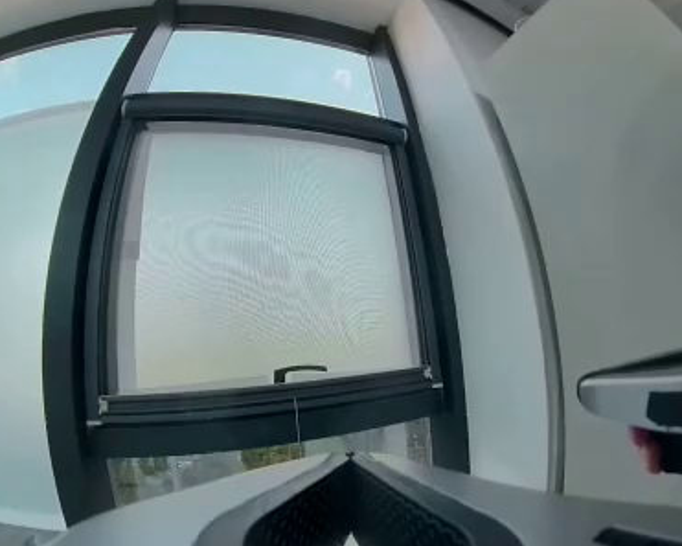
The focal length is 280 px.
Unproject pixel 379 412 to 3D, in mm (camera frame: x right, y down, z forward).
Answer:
(95, 340, 617)

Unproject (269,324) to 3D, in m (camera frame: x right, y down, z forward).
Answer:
(-0.177, 0.124, 0.662)

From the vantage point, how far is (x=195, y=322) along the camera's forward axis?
1.981ft

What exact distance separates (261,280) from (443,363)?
1.725 ft

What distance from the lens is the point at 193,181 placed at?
71.3 cm

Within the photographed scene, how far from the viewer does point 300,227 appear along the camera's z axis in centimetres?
77.6

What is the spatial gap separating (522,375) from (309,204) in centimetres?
70.3

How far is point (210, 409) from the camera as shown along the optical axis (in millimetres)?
497

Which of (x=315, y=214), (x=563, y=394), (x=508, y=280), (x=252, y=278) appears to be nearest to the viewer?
(x=563, y=394)

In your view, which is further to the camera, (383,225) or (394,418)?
(383,225)

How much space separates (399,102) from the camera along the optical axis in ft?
3.122

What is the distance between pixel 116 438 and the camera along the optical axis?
16.06 inches

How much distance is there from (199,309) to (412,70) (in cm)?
109.2

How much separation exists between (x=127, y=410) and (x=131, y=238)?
0.412 m

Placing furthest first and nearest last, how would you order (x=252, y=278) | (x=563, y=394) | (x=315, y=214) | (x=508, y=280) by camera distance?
1. (x=315, y=214)
2. (x=252, y=278)
3. (x=508, y=280)
4. (x=563, y=394)

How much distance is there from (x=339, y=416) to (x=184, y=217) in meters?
0.629

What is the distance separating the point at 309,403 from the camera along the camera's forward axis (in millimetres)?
569

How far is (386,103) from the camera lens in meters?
1.044

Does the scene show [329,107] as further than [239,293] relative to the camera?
Yes

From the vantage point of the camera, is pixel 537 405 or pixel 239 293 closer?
pixel 537 405

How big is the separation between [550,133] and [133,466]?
1112 millimetres

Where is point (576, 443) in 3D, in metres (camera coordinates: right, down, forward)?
(0.438, 0.295, 0.352)

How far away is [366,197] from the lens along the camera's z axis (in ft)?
2.915
